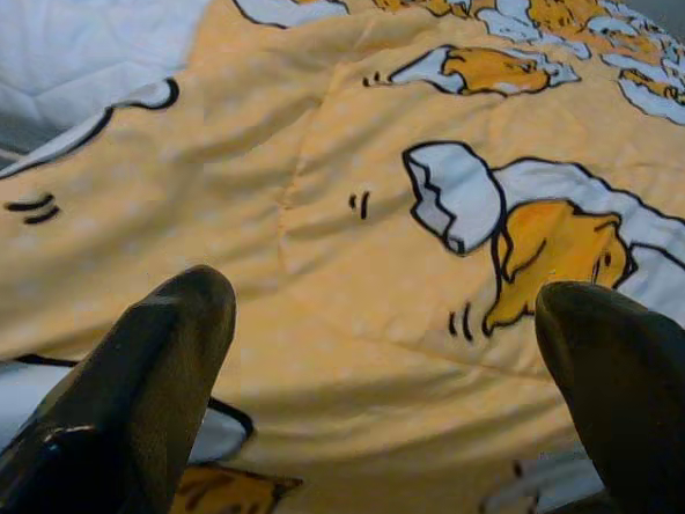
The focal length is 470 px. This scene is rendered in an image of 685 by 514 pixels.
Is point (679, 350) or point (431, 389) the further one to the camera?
point (431, 389)

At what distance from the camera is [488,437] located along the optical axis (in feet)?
1.045

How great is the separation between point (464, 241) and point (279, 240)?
0.142m

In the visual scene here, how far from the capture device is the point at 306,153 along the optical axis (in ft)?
1.186

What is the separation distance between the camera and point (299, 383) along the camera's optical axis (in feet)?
0.915

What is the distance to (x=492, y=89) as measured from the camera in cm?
47.9

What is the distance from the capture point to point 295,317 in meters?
0.304

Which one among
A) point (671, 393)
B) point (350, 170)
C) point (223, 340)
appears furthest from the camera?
point (350, 170)

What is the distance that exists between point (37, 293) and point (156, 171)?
95 mm

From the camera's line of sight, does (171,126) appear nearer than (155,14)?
Yes

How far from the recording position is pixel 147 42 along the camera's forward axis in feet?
1.487

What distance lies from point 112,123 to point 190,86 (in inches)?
2.40

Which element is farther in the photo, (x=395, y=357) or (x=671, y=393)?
(x=395, y=357)

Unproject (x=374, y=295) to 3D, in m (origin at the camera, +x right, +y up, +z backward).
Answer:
(0.022, -0.027, -0.320)

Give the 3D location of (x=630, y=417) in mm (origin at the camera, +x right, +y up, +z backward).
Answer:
(45, -25, -73)

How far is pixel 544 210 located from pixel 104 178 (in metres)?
0.342

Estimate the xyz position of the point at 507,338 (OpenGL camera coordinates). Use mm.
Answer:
(117, -58, -330)

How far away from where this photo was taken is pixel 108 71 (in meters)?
0.427

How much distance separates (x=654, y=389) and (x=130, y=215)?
10.57 inches

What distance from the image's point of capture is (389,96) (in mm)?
393

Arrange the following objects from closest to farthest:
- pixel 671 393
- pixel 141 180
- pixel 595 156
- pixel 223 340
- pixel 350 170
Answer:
pixel 671 393 → pixel 223 340 → pixel 141 180 → pixel 350 170 → pixel 595 156

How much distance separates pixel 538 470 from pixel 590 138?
333 mm

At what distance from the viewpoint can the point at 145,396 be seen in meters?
0.063
